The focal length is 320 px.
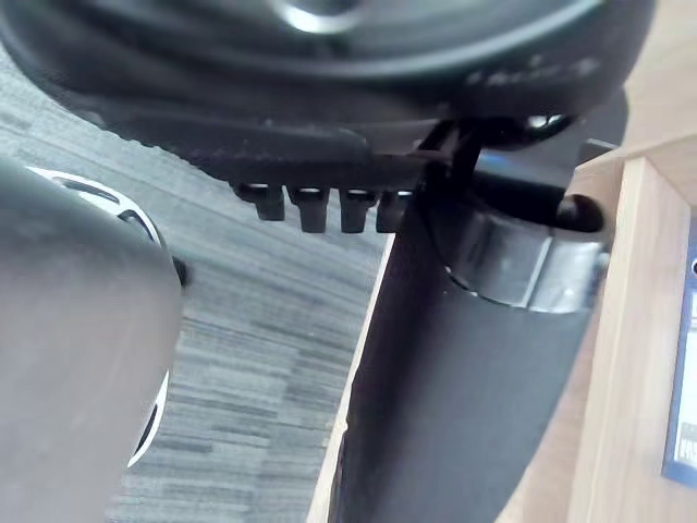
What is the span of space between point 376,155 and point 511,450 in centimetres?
5.7

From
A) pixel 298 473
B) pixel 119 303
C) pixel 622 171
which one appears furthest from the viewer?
pixel 298 473

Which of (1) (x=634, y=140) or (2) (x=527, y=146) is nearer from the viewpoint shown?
(2) (x=527, y=146)

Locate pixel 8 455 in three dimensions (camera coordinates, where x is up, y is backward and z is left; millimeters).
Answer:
(-63, -113, 126)

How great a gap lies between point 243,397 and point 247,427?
0.188ft

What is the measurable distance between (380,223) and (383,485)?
9.2 cm

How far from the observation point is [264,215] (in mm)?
122

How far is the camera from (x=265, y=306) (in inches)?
23.69

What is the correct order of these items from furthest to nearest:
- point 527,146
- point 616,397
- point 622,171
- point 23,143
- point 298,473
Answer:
point 298,473 > point 23,143 > point 622,171 > point 616,397 > point 527,146

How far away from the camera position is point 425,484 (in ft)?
0.19

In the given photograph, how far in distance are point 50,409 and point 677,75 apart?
465 millimetres

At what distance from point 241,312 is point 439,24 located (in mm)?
598

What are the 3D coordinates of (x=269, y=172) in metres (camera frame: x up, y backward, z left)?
(0.027, -0.082, 0.023)

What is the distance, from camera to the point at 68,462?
141mm

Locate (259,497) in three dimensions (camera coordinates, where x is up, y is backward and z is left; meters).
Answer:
(-0.402, -0.603, 0.186)

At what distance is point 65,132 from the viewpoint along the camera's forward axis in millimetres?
472

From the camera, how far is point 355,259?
0.68 m

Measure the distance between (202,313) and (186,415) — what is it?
17.2cm

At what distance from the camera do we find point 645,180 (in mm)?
315

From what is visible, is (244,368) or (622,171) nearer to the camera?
(622,171)

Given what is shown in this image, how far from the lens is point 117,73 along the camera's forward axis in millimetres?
40

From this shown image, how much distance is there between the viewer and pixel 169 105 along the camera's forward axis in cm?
4.4
